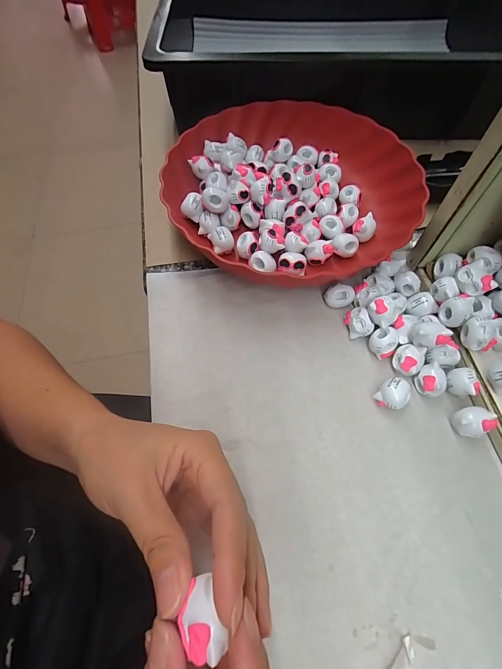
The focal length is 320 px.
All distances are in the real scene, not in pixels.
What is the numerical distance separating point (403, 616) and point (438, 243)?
26.7 cm

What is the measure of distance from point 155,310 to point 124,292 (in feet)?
5.572

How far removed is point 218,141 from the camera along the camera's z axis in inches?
13.77

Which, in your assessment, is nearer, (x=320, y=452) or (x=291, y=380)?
(x=320, y=452)

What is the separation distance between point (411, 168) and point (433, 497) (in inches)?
11.46

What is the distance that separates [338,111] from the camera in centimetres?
34.7

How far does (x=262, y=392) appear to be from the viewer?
0.856 ft

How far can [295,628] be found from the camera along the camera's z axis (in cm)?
19.1

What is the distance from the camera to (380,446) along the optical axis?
9.49 inches

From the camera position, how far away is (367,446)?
0.791ft

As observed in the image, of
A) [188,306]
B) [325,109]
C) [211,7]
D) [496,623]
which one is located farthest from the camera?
[211,7]

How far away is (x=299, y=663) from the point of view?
18.4 cm

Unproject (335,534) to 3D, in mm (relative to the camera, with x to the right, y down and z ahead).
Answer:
(56, 134, 215)

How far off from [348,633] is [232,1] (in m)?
0.738

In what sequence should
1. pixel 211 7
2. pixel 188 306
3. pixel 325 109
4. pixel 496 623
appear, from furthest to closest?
pixel 211 7 → pixel 325 109 → pixel 188 306 → pixel 496 623

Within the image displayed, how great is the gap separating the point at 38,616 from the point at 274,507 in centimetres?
16.9

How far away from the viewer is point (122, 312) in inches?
76.25

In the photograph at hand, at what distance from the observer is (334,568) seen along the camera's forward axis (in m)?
0.206

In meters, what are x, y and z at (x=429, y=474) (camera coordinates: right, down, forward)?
(0.128, 0.100, 0.231)

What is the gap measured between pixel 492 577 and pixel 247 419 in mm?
184

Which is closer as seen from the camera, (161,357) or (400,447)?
(400,447)

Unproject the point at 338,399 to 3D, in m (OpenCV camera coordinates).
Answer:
(0.070, 0.052, 0.257)

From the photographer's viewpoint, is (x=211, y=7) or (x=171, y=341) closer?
(x=171, y=341)
